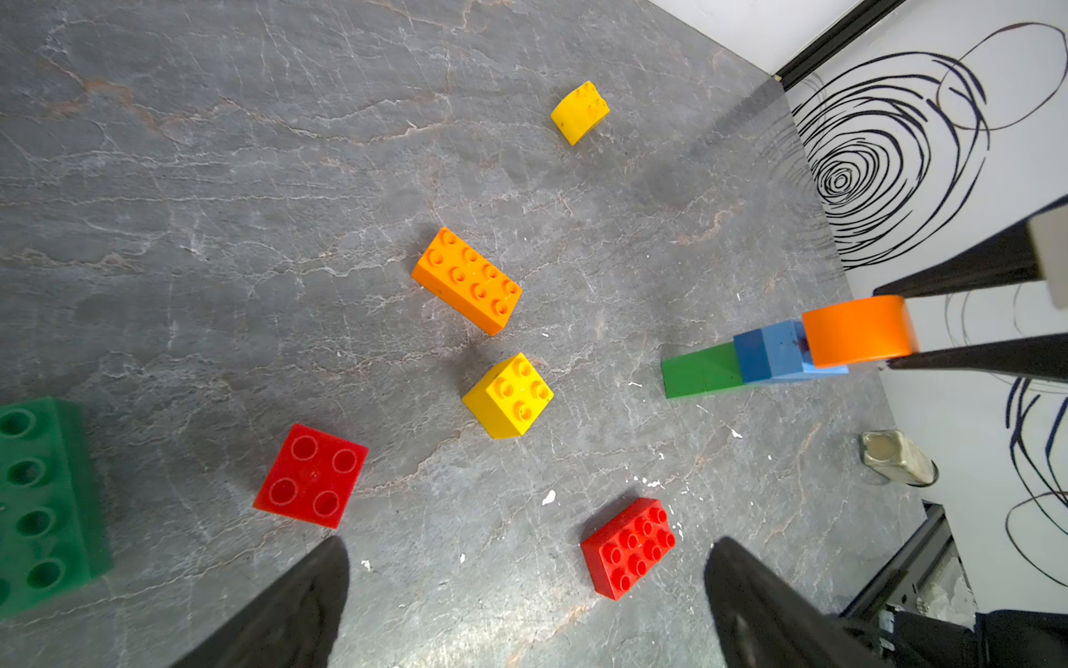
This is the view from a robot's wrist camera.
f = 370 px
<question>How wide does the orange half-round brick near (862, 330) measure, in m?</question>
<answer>The real width of the orange half-round brick near (862, 330) is roughly 0.03 m.</answer>
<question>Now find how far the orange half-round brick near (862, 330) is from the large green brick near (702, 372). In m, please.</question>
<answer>Between the large green brick near (702, 372) and the orange half-round brick near (862, 330), the distance is 0.10 m.</answer>
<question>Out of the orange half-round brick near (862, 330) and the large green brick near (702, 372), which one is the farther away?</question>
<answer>Checking the orange half-round brick near (862, 330) against the large green brick near (702, 372), the farther from the camera turns out to be the large green brick.</answer>
